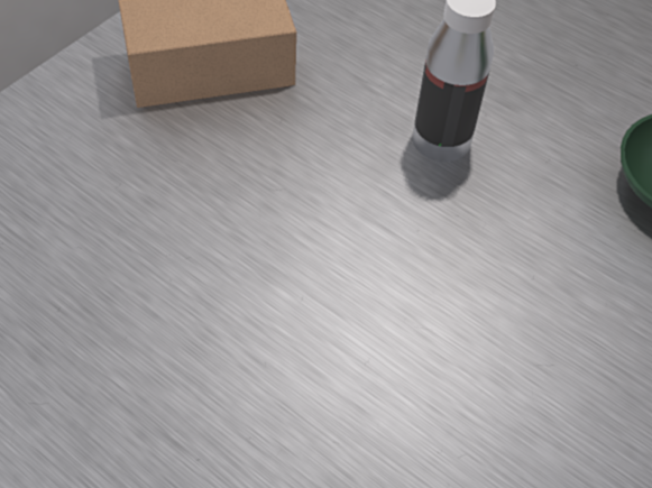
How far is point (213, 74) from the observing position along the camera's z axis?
26.40 inches

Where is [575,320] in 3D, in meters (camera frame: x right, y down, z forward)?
(0.156, 0.048, 0.585)

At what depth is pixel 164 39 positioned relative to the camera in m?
0.647

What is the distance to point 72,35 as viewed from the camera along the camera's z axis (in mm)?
898

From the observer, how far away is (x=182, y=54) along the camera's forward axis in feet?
2.128

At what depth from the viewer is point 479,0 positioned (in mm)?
575

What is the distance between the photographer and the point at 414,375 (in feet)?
1.823

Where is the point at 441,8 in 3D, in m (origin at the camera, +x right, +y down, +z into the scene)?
(0.094, -0.191, 0.761)

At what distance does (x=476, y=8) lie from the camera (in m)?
0.571

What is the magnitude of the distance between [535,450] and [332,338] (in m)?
0.135

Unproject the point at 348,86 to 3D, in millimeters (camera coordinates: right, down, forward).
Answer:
(17, -118, 702)

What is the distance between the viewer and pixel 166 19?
0.660 meters

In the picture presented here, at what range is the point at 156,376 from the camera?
0.547m
